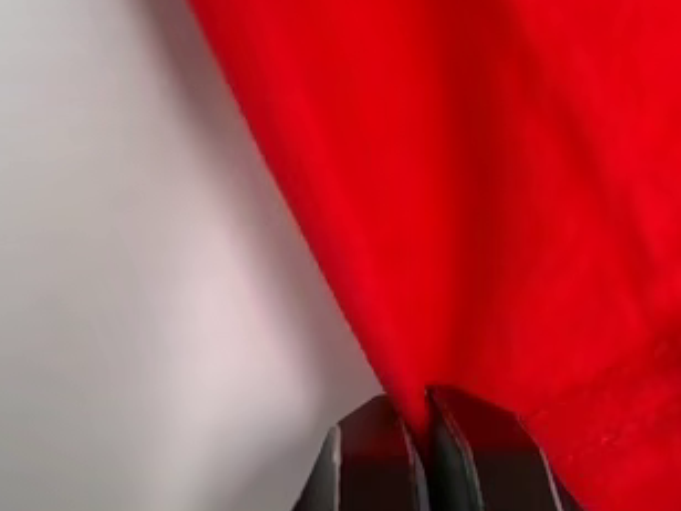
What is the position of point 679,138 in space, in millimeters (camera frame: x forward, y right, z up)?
(122, 48, 16)

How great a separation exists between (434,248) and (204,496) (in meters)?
0.040

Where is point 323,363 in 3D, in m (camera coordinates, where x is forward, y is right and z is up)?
(0.101, -0.002, -0.013)

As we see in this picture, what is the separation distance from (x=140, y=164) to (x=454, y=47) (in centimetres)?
4.4

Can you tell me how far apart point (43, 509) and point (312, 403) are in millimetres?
31

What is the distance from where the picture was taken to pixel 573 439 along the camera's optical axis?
10.1 centimetres

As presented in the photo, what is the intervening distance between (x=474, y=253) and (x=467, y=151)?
0.55 inches

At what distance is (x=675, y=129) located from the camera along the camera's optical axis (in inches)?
4.80

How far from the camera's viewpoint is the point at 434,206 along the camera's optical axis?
109 mm

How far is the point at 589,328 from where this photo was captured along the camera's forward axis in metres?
0.105

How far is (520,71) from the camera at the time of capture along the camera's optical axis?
11.5cm

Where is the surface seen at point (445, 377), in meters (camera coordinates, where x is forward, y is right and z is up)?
(0.100, 0.012, -0.014)

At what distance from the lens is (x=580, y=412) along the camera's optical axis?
10.2cm

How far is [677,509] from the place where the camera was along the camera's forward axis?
9.8 centimetres

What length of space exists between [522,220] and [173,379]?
0.153 ft

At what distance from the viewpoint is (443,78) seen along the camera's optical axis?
0.116m

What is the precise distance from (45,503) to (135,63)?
53mm

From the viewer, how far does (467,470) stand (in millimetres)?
76
